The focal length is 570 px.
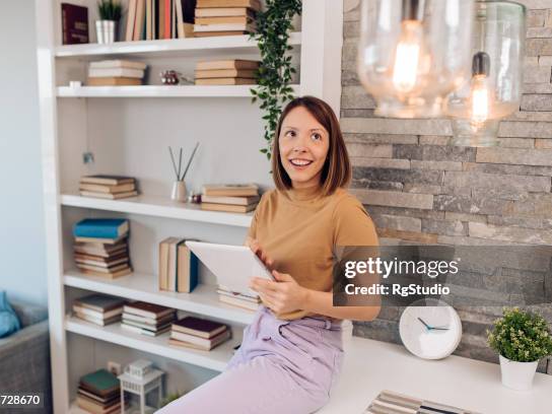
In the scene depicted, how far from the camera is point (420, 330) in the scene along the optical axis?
1914mm

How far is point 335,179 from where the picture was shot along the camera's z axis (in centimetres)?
167

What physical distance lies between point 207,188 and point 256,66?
1.67 feet

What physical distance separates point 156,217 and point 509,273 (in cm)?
159

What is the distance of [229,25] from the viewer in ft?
6.91

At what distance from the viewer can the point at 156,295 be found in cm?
243

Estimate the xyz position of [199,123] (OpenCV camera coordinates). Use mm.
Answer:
(-337, -368, 2506)

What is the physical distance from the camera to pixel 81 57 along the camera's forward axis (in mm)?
2681

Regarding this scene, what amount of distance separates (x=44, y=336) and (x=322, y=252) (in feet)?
5.83

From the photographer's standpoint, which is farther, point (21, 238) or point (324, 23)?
point (21, 238)

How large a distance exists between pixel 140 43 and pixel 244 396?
4.93ft

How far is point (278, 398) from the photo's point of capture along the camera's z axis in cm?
150

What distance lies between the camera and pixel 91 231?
104 inches

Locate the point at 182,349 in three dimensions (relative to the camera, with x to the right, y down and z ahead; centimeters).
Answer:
(-40, 60, 240)

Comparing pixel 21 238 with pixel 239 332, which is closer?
pixel 239 332

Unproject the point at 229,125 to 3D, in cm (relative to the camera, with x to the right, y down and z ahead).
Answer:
(-20, -35, 242)

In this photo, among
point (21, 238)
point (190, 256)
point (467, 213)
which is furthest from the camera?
point (21, 238)

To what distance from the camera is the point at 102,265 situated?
8.72ft

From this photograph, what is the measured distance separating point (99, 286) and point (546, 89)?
1.97 m

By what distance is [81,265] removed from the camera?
2.74 meters

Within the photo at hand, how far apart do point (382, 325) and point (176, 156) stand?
3.92 feet

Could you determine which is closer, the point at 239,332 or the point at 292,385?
the point at 292,385

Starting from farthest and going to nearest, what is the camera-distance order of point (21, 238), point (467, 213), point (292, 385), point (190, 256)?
point (21, 238)
point (190, 256)
point (467, 213)
point (292, 385)
